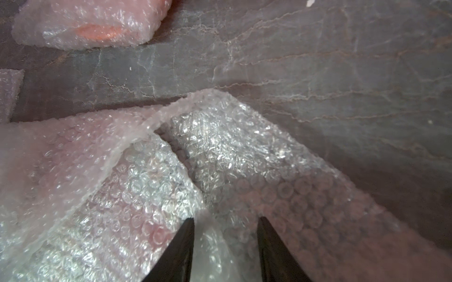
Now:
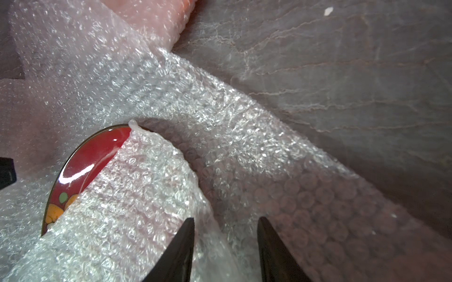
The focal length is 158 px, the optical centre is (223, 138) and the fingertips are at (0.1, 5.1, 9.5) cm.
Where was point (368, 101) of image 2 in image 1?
[346, 92]
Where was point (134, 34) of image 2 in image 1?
[109, 19]
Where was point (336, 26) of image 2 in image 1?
[317, 17]
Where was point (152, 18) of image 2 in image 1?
[130, 2]
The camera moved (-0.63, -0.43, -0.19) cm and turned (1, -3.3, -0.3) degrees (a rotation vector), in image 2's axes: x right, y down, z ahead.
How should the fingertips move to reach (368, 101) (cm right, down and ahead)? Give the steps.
Match in image 1: (346, 92)
Lens distortion: small
Corrected for the turn = (346, 92) rotated by (-1, 3.3, 0.3) degrees = (361, 94)
Shift in x = 361 - 368 = -7 px, too small to triangulate
Estimated depth ≈ 10.7 cm
Right of the camera ≈ 9.9 cm
Down from the camera ≈ -2.3 cm
From the fingertips = (right, down, depth) - fingertips = (9.9, -2.3, 10.7) - (0.1, 5.1, 9.5) = (9.8, -7.4, 1.2) cm
Between the fingers? no
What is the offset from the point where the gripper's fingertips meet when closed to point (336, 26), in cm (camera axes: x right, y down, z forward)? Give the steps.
Match in image 1: (317, 17)
Lens distortion: small
Corrected for the turn = (317, 17) rotated by (-1, 3.3, 0.3) degrees = (329, 17)
Shift in y = 17 - 26 = -9 px, too small to triangulate
Estimated depth ≈ 12.2 cm
Right of the camera ≈ 8.8 cm
Down from the camera ≈ -8.1 cm
From the fingertips = (right, down, depth) - fingertips = (8.8, -8.1, 12.2) - (0.1, 5.1, 9.5) = (8.7, -13.2, 2.7) cm
Between the fingers? no
